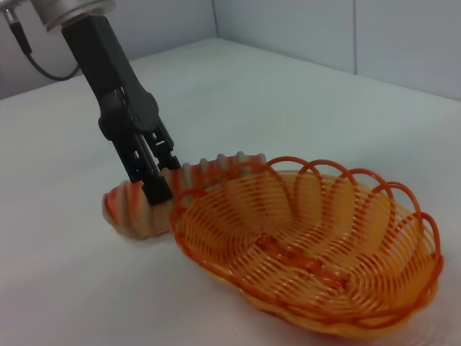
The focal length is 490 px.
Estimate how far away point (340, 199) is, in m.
0.36
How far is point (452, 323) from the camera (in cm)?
28.7
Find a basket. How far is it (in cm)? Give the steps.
Position in the image: (321, 249)
Edges: (174, 208), (438, 274)
Size in the image = √((438 - 174)² + (274 - 208)²) = 272 px
True size ≈ 18.2 cm
Distance = focal length · true size / size in the image = 490 · 18.2 / 272 = 32.8 cm
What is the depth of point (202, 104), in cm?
66.1
